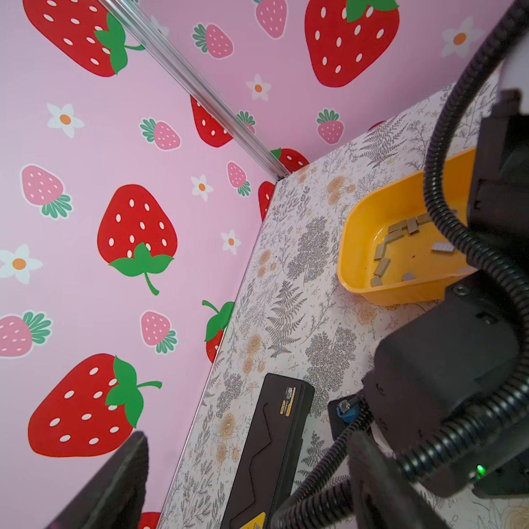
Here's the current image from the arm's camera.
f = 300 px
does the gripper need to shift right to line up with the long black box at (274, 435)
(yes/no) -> Yes
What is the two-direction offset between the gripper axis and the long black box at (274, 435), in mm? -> Move the gripper 39 mm to the right and 293 mm down.
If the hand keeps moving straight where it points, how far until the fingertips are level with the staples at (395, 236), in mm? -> It's 364 mm.
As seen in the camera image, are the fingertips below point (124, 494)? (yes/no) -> No.
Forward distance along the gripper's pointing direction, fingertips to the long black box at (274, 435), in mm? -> About 223 mm along the axis.
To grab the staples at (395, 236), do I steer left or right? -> I'm going with right.
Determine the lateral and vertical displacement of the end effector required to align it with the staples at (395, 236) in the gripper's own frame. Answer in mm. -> The sideways and vertical offset from the gripper's axis to the staples at (395, 236) is 228 mm to the right and 63 mm down.
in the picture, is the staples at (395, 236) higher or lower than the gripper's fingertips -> In the picture, the staples at (395, 236) appears higher than the gripper's fingertips.
